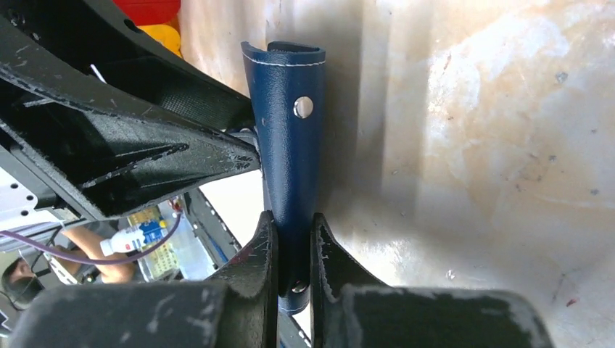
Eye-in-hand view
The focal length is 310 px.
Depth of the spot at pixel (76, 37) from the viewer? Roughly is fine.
Roughly 15 cm from the viewpoint.
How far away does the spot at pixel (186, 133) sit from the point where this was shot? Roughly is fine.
Estimated at 14 cm.
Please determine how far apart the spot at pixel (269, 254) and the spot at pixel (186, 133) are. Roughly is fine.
7 cm
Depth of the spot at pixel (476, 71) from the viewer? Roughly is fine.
I'd say 8 cm.
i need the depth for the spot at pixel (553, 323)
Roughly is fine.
Roughly 9 cm from the viewpoint.
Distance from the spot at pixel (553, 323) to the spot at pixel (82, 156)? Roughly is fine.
Looks like 18 cm.
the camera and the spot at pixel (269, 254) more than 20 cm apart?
no
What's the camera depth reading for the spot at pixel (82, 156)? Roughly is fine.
That's 14 cm.
